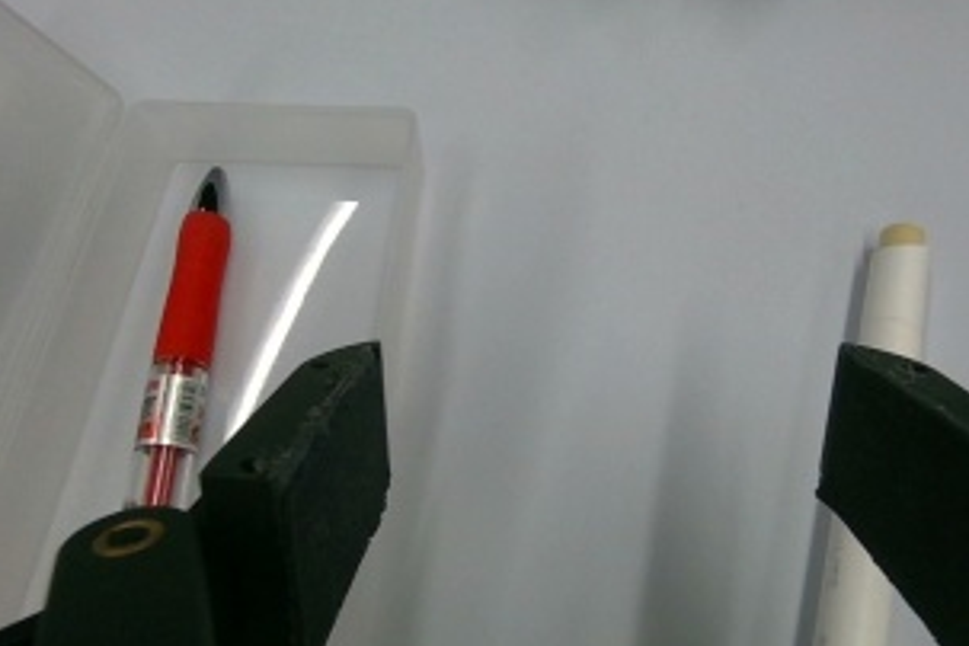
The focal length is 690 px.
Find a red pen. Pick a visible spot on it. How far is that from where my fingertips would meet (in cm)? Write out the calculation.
Where the fingertips would meet: pixel (610, 382), depth ≈ 11.2 cm
Red pen: pixel (180, 356), depth ≈ 14.7 cm
Forward = object depth − fingertip depth = 14.7 − 11.2 = 3.5 cm
Right of the fingertips ≈ -8.8 cm
Down from the fingertips ≈ -0.3 cm
Straight-line distance = √(forward² + right² + down²) = √(3.5² + (-8.8)² + (-0.3)²) = 9.5 cm
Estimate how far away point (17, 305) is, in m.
0.148
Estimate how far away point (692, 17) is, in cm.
20.8
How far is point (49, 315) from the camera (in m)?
0.156
